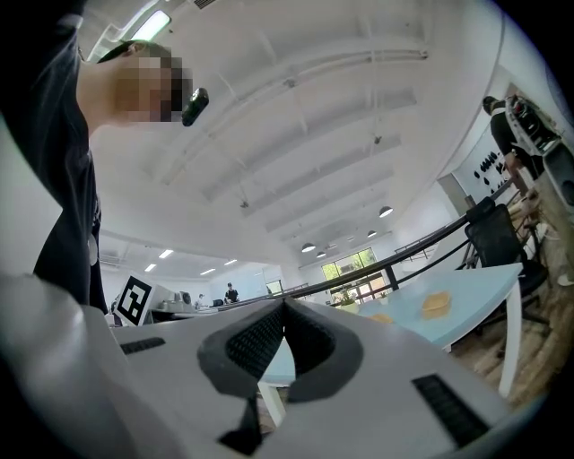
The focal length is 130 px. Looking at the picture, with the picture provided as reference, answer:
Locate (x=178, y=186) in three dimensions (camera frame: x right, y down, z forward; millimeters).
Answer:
(-2323, -987, 2402)

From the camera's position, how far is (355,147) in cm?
302.8

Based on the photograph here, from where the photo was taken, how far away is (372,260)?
5.801m

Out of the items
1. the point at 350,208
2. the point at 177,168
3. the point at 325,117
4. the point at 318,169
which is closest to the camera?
the point at 177,168

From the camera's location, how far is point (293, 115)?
6.478 feet

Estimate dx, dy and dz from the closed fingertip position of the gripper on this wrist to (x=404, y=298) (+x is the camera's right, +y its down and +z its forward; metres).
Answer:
(0.735, 0.353, 0.524)

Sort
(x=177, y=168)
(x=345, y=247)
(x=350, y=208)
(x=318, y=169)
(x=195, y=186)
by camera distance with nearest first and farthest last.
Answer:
(x=177, y=168), (x=195, y=186), (x=318, y=169), (x=350, y=208), (x=345, y=247)

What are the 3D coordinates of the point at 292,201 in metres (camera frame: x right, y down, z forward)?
(0.214, -1.024, 4.374)

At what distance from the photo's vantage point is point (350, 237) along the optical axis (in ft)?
21.055

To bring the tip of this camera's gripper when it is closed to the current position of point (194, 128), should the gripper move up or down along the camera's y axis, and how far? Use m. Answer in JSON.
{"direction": "up", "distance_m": 1.591}

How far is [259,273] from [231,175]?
4276 millimetres

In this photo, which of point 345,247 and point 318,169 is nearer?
point 318,169

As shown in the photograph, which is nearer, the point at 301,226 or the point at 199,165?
the point at 199,165

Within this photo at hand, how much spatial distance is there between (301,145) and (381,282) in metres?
6.862

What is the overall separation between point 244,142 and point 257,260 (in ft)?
11.131

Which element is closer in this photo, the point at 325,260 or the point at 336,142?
the point at 336,142

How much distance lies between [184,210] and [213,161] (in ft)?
3.904

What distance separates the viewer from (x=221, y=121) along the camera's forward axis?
154.1 centimetres

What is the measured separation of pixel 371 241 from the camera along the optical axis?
6.160 meters

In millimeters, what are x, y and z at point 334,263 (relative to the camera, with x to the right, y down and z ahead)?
(2391, 1511, 6357)

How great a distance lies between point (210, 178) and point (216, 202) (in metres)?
0.765

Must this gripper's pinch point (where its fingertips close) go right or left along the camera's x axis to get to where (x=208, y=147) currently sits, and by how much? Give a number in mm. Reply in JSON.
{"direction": "left", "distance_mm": 1262}

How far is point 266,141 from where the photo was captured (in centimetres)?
233.7

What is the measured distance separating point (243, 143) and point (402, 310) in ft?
9.951

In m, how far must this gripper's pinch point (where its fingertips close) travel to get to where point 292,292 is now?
1.309

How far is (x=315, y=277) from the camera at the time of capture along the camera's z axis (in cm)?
626.4

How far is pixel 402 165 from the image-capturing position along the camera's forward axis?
3271mm
